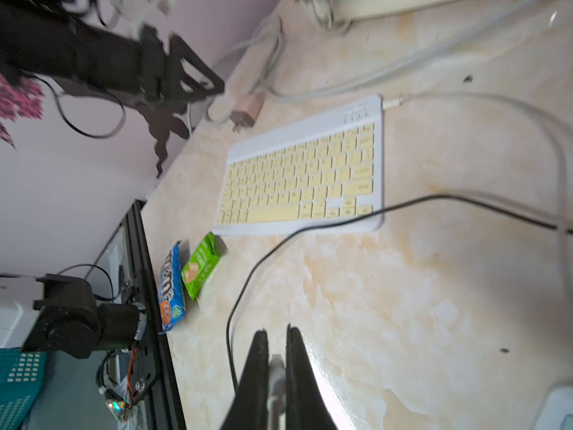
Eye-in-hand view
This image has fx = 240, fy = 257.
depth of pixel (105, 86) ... 24.1 centimeters.
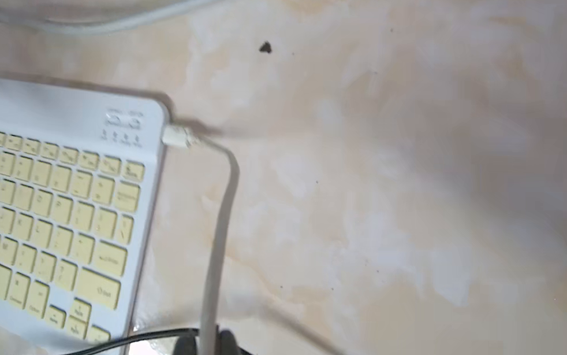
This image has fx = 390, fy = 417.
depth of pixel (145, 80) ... 22.3 centimeters.
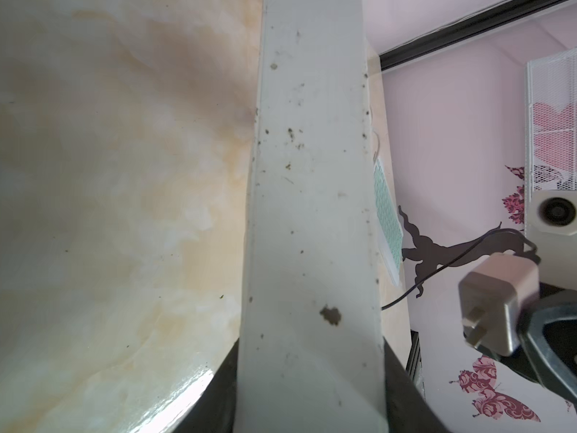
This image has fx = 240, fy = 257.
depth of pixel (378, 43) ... 56.4 centimeters.
